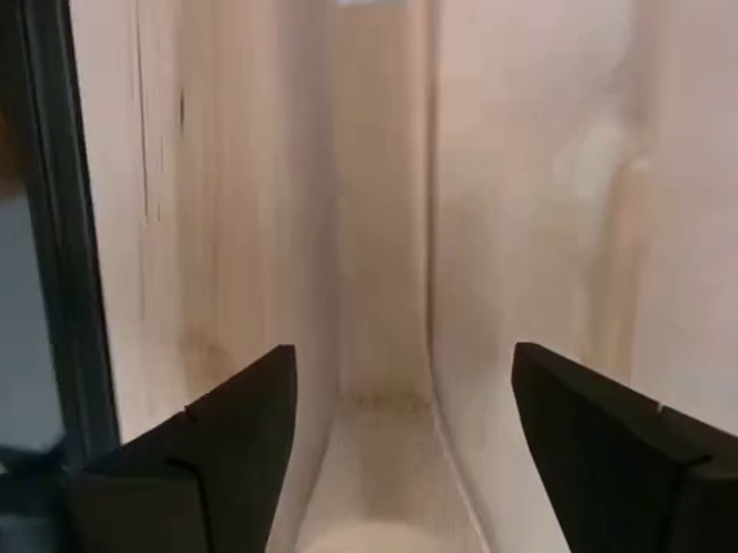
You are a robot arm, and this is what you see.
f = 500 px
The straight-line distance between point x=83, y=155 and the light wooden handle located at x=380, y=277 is nine centimetres.
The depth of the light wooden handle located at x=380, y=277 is twelve centimetres.
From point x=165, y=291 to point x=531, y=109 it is ten centimetres.
